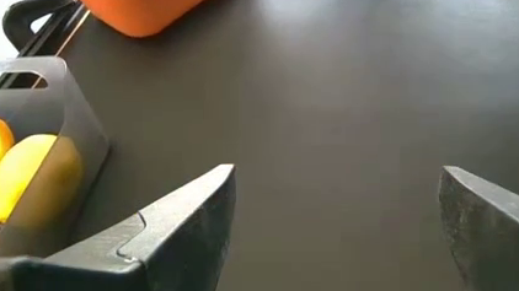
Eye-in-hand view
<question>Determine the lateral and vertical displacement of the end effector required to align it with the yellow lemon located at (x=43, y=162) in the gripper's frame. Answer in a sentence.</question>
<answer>Move 18.0 cm to the left and 6.2 cm down.</answer>
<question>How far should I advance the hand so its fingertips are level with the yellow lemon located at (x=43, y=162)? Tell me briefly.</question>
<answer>Approximately 13.2 cm.</answer>
